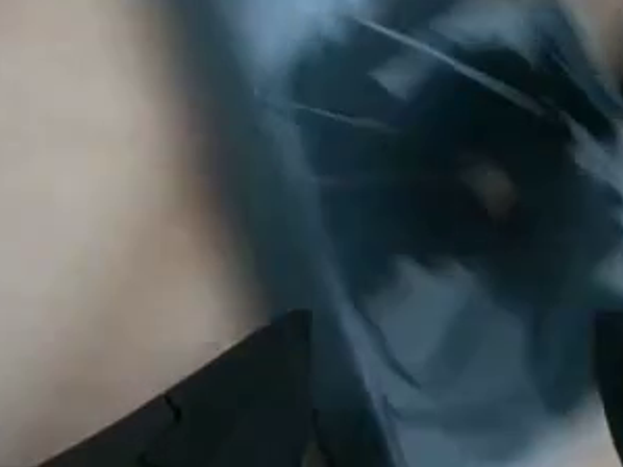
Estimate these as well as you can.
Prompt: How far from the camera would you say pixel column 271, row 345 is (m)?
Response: 0.092 m

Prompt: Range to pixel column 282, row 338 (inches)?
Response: 3.7 in

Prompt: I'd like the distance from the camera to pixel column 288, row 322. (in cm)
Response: 10.0 cm

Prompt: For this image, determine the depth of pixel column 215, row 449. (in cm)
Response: 6.6 cm

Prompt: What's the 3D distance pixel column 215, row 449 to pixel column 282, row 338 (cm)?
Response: 2.9 cm

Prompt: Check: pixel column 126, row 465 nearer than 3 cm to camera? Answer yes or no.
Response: no

